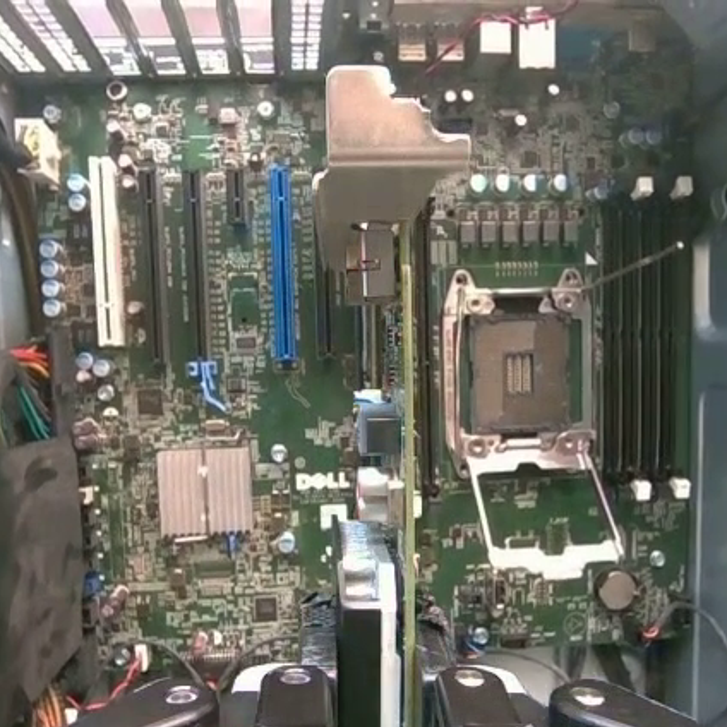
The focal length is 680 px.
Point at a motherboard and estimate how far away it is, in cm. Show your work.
Pixel: (234, 367)
Endpoints: (78, 360), (688, 333)
Size in the image = sqrt((688 - 78)^2 + (360 - 333)^2) = 611 px
True size: about 30.2 cm
Depth = focal length * true size / size in the image = 680 * 30.2 / 611 = 33.6 cm
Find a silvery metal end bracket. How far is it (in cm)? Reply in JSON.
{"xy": [386, 153], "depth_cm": 12.1}
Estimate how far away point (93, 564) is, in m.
0.33
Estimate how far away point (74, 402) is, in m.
0.32
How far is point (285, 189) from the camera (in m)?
0.32
